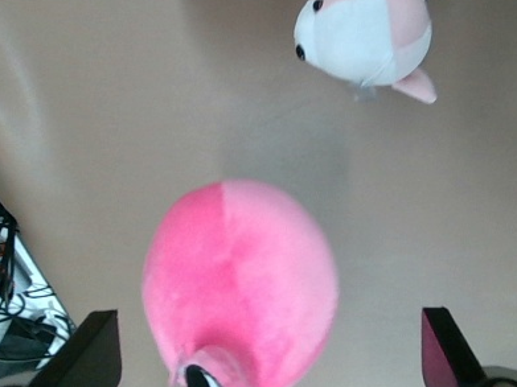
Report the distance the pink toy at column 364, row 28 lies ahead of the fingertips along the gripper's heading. About 25.6 cm, forward only.
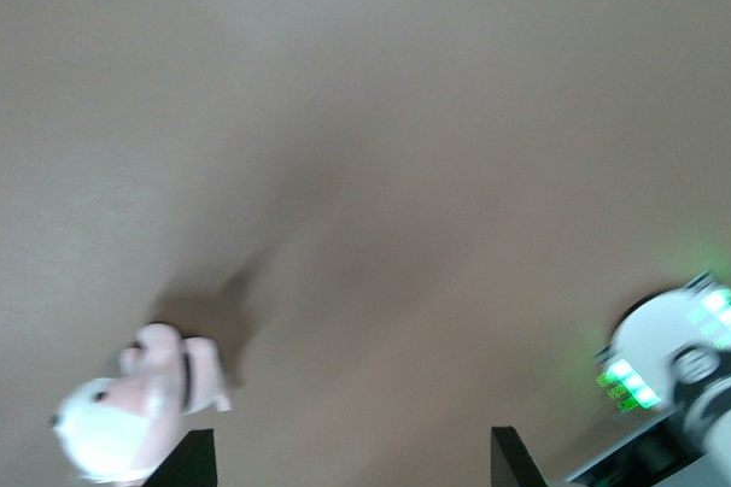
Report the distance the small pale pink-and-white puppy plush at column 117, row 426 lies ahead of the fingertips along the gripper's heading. About 27.7 cm, forward only.
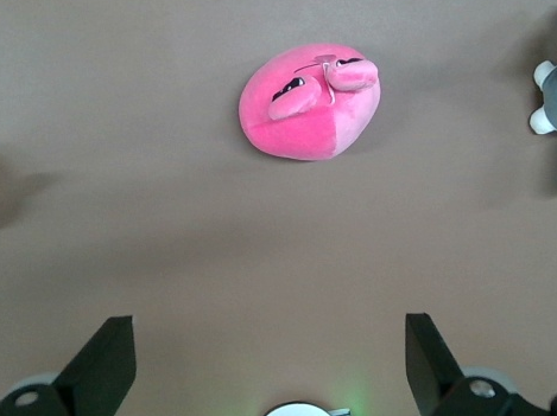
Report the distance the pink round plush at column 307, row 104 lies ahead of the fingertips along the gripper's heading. About 35.5 cm, forward only.
